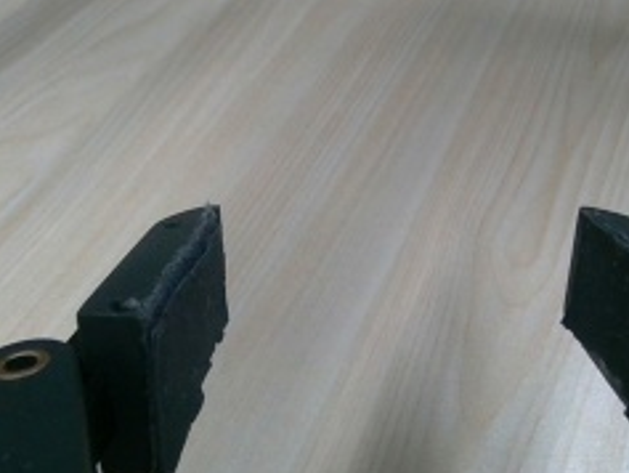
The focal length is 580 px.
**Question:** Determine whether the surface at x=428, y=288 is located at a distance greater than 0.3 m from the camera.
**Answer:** nope

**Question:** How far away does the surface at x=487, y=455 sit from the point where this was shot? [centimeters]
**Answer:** about 14.4 cm

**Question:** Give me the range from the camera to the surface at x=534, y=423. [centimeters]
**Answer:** about 14.7 cm

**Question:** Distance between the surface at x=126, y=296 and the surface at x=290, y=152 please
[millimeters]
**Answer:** about 134 mm

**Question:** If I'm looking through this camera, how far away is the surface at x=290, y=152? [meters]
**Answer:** about 0.202 m

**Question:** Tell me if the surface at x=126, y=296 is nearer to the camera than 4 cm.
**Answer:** nope

